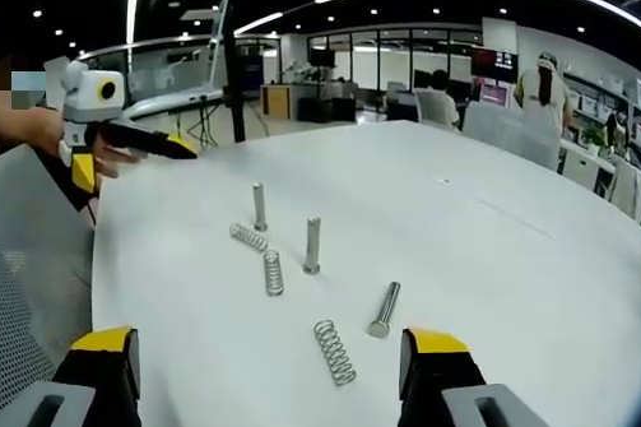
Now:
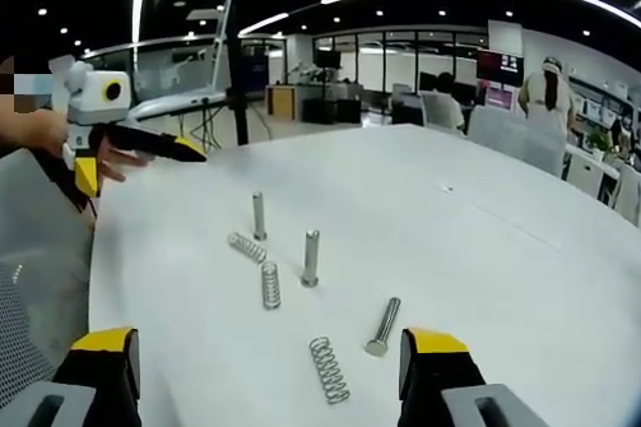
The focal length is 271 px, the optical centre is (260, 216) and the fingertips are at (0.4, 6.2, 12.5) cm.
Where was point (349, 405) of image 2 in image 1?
[355, 387]
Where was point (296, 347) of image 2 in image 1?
[299, 332]
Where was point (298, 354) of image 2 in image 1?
[302, 339]
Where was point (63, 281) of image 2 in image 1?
[64, 276]
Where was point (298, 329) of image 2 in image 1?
[302, 315]
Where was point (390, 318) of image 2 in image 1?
[390, 301]
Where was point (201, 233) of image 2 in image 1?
[202, 226]
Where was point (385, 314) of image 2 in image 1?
[386, 297]
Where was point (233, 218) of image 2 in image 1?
[234, 210]
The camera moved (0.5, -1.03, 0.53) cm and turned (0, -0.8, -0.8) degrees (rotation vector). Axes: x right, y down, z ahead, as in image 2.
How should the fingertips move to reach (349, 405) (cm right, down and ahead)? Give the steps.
In image 1: (355, 387)
Lens distortion: too large to triangulate
Estimated depth ~ 14.0 cm
Right of the camera ~ 5.9 cm
Down from the camera ~ 12.6 cm
Offset = (right, down, depth) - fingertips = (5.9, 12.6, 14.0) - (0.4, 6.2, 12.5) = (5.5, 6.4, 1.5) cm
If I closed now, would that point be between the fingertips? no
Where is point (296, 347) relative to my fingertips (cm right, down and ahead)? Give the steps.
In image 1: (299, 332)
Lens distortion: too large to triangulate
Estimated depth ~ 19.1 cm
Right of the camera ~ 2.8 cm
Down from the camera ~ 10.1 cm
Offset = (right, down, depth) - fingertips = (2.8, 10.1, 19.1) - (0.4, 6.2, 12.5) = (2.4, 3.9, 6.6) cm
If I closed now, would that point be between the fingertips? no
